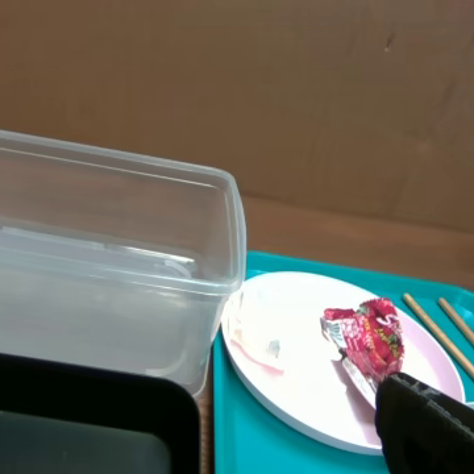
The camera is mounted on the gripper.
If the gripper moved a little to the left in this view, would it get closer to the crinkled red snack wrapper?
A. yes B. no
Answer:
B
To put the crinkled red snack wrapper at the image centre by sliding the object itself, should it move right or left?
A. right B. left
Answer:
B
